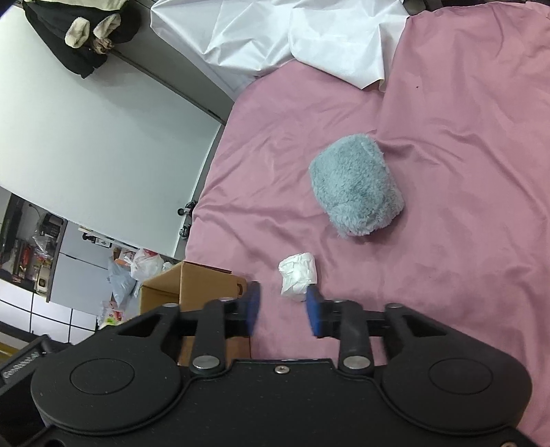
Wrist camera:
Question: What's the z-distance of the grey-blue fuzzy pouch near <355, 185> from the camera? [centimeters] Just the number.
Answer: 18.6

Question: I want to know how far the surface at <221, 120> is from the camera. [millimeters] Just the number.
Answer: 1564

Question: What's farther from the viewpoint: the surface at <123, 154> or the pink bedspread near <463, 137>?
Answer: surface at <123, 154>

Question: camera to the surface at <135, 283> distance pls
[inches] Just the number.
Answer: 73.1

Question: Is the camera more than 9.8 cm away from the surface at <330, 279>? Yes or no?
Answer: Yes

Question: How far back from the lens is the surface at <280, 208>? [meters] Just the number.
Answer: 0.325

